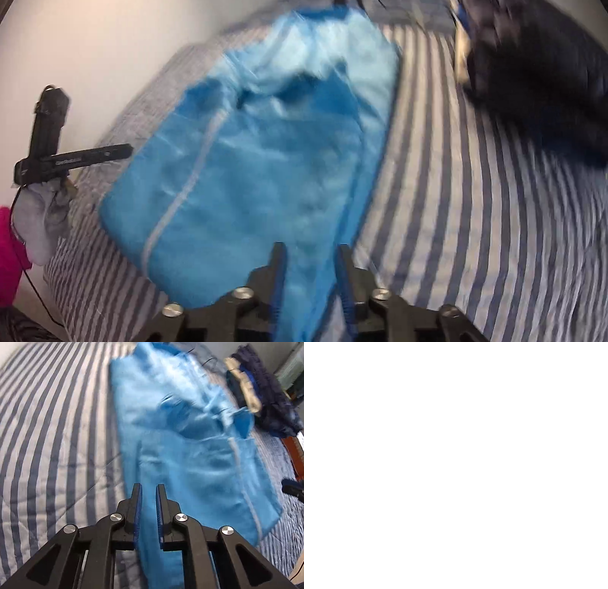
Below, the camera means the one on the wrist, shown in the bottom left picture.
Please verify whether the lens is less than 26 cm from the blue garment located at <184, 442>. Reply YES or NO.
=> YES
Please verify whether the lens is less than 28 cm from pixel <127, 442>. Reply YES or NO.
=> YES
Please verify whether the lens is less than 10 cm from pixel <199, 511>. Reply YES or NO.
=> NO
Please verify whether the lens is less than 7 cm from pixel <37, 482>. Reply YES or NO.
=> NO
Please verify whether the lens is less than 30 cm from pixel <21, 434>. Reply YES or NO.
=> YES
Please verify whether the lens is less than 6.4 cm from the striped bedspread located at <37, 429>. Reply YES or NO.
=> NO
